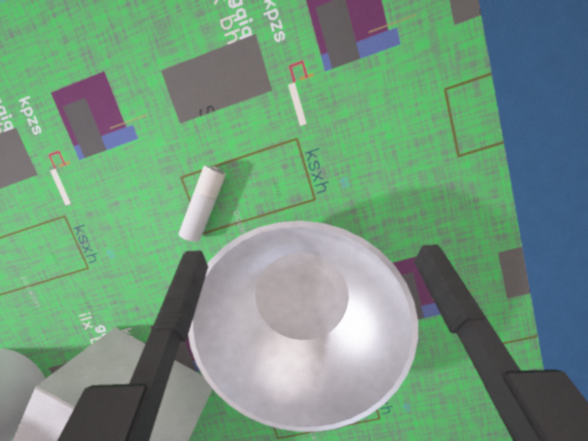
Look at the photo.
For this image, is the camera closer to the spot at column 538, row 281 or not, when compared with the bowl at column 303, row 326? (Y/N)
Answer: N
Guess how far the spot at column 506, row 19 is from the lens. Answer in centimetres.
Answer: It's about 91.8 cm away.
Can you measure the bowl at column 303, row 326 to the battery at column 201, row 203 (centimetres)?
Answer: Just about 11.2 cm.
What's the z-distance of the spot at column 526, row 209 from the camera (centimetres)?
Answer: I'd say 102.5 cm.
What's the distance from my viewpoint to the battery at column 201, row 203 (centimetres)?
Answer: It's 15.3 cm away.
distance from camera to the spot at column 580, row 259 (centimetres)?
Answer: It's roughly 104.5 cm from the lens.
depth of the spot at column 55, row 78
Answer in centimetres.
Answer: Roughly 15.9 cm.
